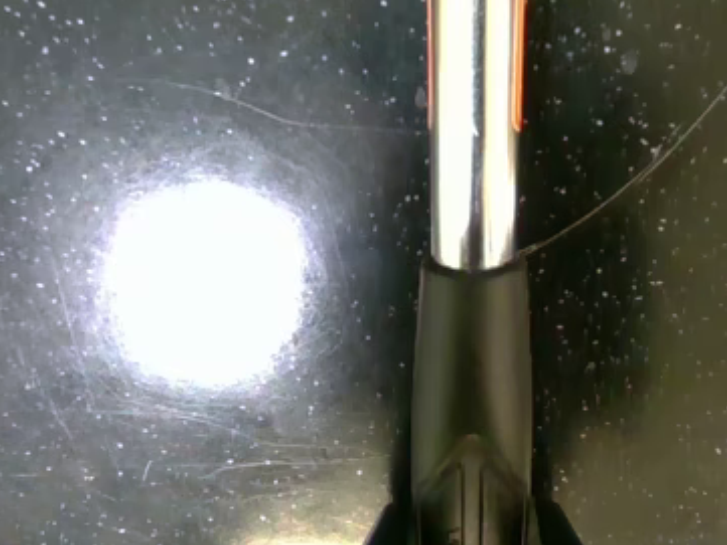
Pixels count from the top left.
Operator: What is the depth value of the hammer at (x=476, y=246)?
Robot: 0.079 m
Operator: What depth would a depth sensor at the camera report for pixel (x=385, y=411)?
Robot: 0.093 m
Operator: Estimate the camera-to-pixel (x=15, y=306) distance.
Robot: 0.097 m
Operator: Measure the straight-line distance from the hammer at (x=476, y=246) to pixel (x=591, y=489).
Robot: 0.043 m
